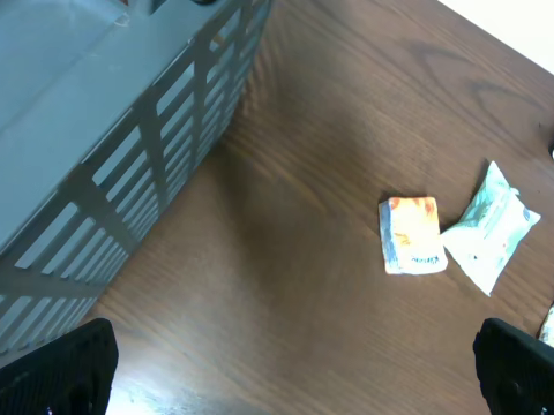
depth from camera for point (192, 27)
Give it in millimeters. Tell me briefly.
About 95 millimeters from the camera.

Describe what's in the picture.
A grey-blue slatted plastic basket sits at the upper left of a brown wood-grain surface, with a small white and orange packet and a pale green and white wrapped item to the right, and black gripper tips at the lower edges.

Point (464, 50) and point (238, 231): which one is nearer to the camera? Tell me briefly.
That would be point (238, 231).

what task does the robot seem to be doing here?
Probably picking up small packets, maybe into the basket

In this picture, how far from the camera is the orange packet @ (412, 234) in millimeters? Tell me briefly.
Approximately 360 millimeters.

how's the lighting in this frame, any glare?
Decent light, some glare on the tabletop

